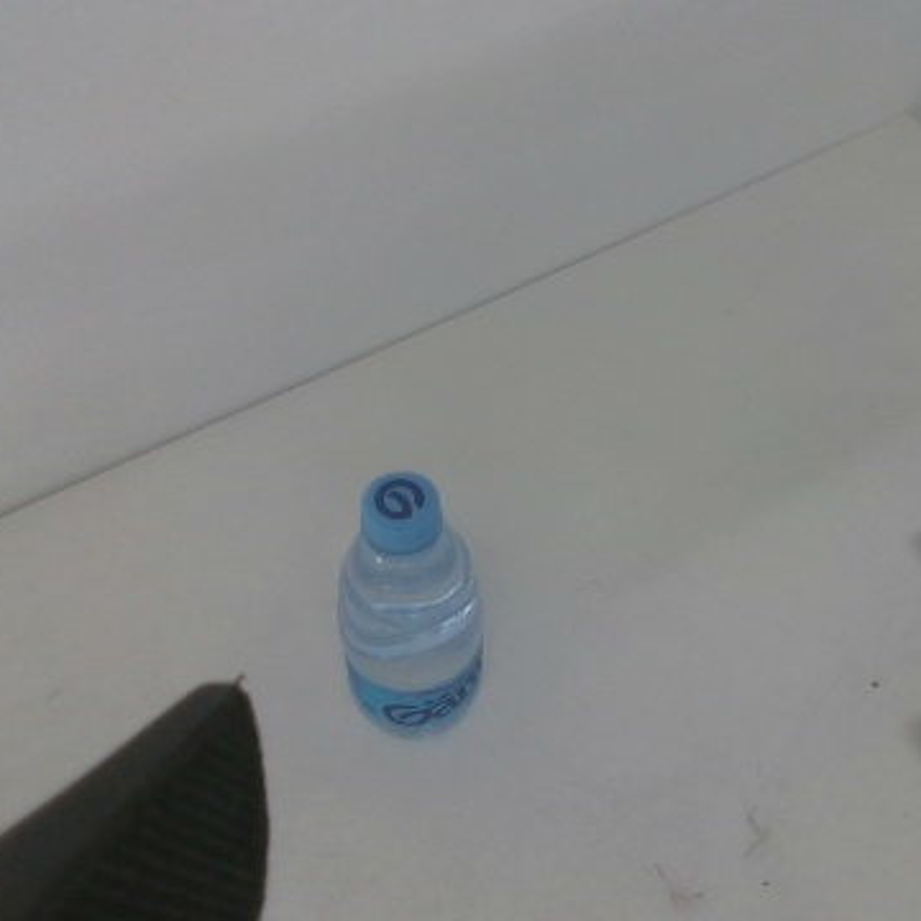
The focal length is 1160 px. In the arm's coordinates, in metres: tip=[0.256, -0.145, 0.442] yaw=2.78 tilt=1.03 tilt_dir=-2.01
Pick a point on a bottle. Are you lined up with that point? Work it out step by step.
Bottle: pixel (408, 589)
Spot straight below the gripper: below the image
Error right in the image ≈ -0.040 m
Error up in the image ≈ 0.203 m
Image right, in the arm's axes = (cos(yaw), sin(yaw)) = (cos(2.78), sin(2.78)) = (-0.935, 0.354)
Image up, in the arm's axes = (-sin(yaw), cos(yaw)) = (-0.354, -0.935)
Move = error right × image right + error up × image up = -0.040 × (-0.935, 0.354) + 0.203 × (-0.354, -0.935) = (-0.034, -0.204) m
Goal = tip + move = (0.256, -0.145) + (-0.034, -0.204) = (0.222, -0.349) m
Distance to move = √((-0.034)² + (-0.204)²) = 0.207 m
Lined up (within 0.02 m)? 0.207 ≥ 0.02, so no
